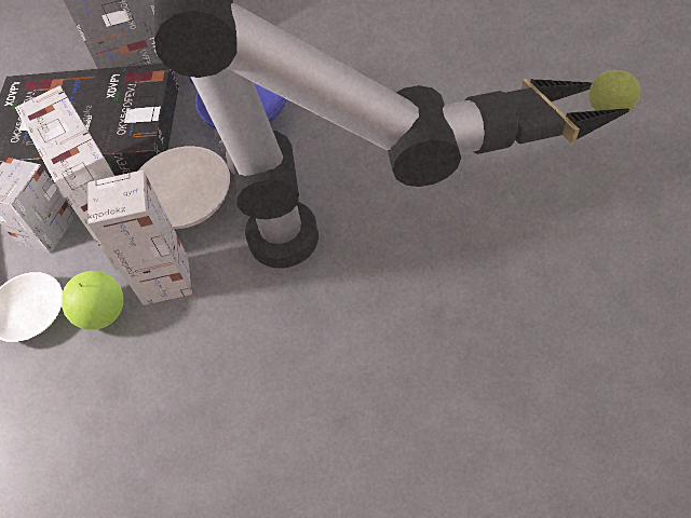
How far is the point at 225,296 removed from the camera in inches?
39.99

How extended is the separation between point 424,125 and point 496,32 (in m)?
0.56

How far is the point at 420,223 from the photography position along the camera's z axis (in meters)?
1.05

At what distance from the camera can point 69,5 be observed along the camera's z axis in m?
1.13

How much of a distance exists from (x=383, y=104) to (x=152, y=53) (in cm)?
63.1

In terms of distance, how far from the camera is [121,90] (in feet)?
3.92

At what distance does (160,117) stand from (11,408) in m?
0.51

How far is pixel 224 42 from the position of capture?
69.2 cm

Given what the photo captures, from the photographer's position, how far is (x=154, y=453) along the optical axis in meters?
0.90

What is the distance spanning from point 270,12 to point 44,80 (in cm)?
44.1

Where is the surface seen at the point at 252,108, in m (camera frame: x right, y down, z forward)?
(-0.108, -0.173, 0.801)

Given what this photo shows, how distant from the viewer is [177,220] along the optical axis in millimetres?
1093

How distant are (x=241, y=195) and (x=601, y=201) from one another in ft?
1.76

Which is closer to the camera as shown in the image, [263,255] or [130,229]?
[130,229]

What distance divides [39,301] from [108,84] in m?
0.41

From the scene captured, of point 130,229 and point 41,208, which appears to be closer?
point 130,229

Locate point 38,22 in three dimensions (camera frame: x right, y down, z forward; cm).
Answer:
(-62.8, -48.5, 141.1)

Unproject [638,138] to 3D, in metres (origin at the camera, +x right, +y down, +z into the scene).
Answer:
(0.458, -0.188, 1.104)

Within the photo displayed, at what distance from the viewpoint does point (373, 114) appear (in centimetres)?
78.2

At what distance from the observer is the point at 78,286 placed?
0.95m
